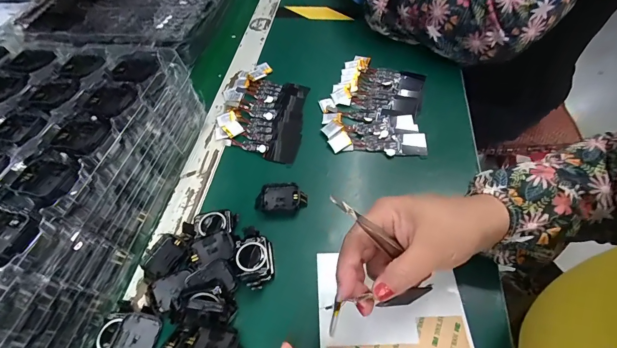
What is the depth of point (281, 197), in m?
0.340
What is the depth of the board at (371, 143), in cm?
38.4
